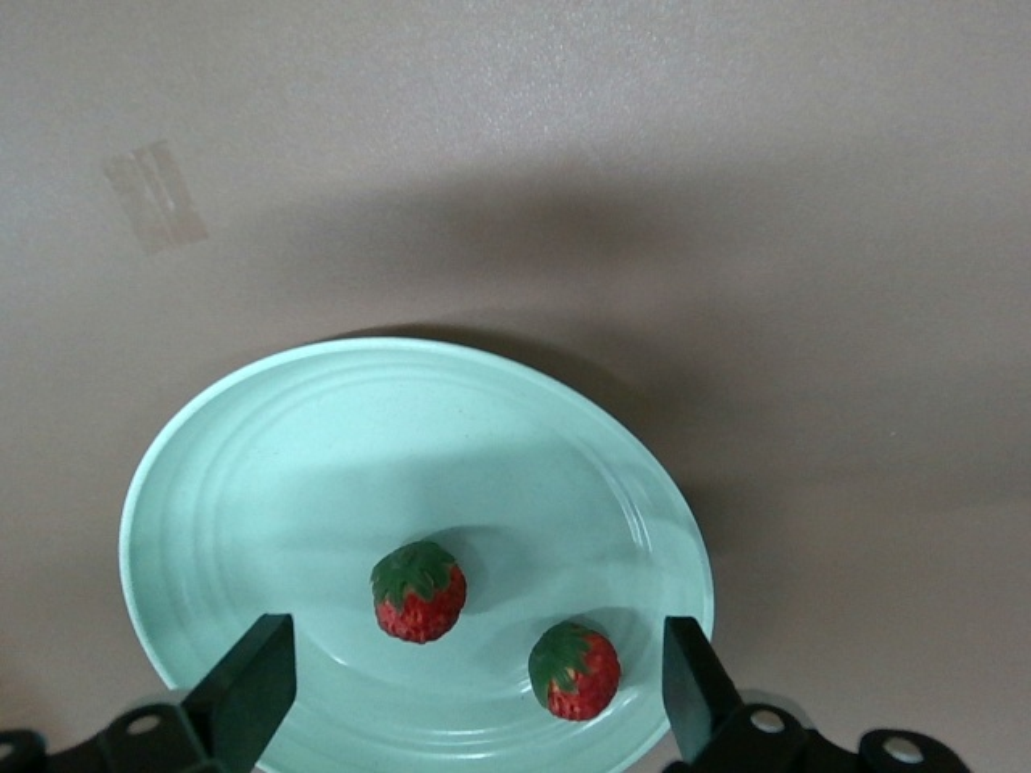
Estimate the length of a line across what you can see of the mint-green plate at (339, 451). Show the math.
Physical size ≈ 18.8 cm
Edge pixels: (121, 555), (706, 555)
Apparent size = 706 − 121 = 585 px
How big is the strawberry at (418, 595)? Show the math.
Physical size ≈ 3.1 cm
Edge pixels: (396, 550), (439, 635)
Apparent size = √((439 − 396)² + (635 − 550)²) = 95 px
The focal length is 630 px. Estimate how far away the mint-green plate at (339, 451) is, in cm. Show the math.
Distance from the camera = focal length × physical size / apparent size = 630 × 18.8 / 585 = 20.2 cm
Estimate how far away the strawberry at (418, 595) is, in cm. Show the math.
Distance from the camera = focal length × physical size / apparent size = 630 × 3.1 / 95 = 20.6 cm
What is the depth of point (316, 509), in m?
0.221
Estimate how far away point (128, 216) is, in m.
0.191
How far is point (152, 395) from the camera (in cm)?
21.3
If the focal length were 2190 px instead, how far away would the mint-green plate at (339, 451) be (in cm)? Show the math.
Distance from the camera = focal length × physical size / apparent size = 2190 × 18.8 / 585 = 70.4 cm
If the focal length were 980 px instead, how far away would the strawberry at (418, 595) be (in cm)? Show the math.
Distance from the camera = focal length × physical size / apparent size = 980 × 3.1 / 95 = 32.0 cm
